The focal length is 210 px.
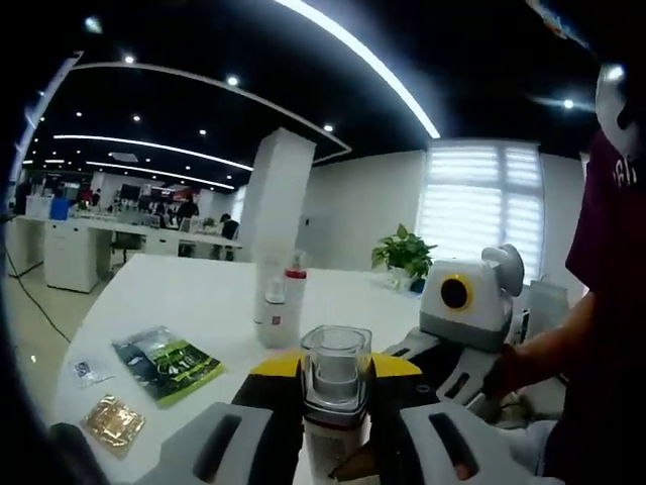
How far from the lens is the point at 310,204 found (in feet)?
12.701

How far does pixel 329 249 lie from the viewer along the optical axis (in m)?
3.435

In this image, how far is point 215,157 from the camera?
12.526 feet

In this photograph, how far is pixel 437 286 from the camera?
147 mm

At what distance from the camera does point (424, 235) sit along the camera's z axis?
249.7 centimetres

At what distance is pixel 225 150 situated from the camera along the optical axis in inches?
140.79

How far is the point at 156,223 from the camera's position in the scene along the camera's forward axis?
8.476ft

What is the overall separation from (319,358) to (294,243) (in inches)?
119.26

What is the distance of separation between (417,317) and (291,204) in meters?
2.623

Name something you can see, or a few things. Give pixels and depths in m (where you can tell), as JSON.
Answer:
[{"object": "potted plant", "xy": [404, 254], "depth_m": 1.176}, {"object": "white table", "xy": [201, 293], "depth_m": 0.476}, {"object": "green sachet pack", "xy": [167, 364], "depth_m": 0.183}, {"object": "gold sachet", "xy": [111, 423]}, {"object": "small clear packet", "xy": [89, 371]}, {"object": "clear cap", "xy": [335, 366]}]

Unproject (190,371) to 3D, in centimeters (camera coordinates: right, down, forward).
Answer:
(-17.5, 14.2, 19.1)

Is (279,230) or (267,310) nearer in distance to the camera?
(267,310)

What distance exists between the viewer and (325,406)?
0.263ft

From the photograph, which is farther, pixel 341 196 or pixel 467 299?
pixel 341 196

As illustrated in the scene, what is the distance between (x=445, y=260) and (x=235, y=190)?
5713mm

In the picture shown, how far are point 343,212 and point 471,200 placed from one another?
1940mm

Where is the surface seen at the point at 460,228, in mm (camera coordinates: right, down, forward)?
(1532, -323, 2209)

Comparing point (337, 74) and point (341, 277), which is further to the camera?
point (337, 74)
